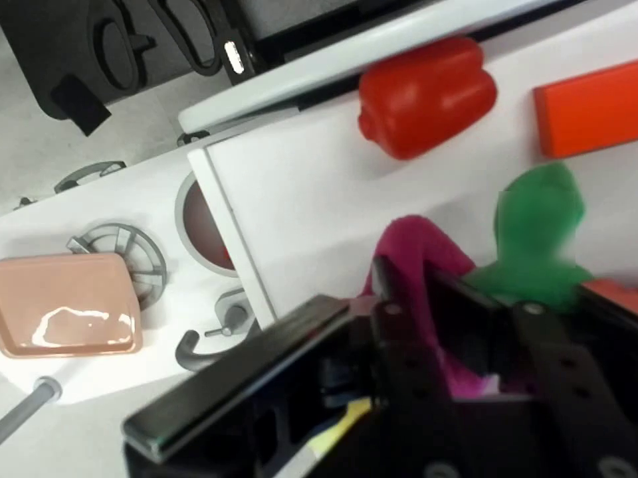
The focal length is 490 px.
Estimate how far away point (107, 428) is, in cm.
135.8
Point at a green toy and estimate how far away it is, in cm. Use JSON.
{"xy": [541, 204], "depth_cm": 15.6}
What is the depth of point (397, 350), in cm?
10.1
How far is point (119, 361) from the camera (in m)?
0.726
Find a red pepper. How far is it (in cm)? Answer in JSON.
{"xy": [428, 91], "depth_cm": 17.0}
